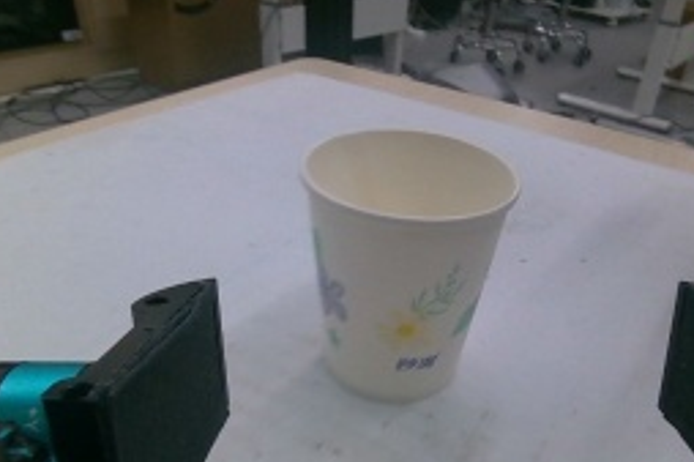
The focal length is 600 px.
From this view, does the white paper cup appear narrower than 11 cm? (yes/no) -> Yes.
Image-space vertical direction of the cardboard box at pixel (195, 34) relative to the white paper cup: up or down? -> Up.
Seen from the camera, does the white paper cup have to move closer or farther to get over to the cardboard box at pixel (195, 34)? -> Farther.
